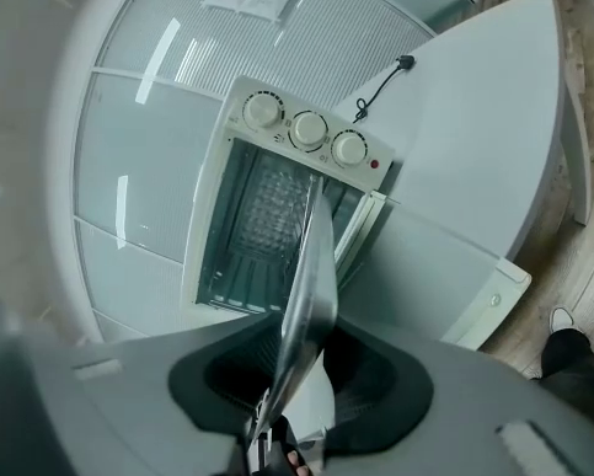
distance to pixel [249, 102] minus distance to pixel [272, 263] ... -37 centimeters
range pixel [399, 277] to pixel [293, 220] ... 36 centimeters
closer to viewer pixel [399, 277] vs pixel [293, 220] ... Pixel [399, 277]
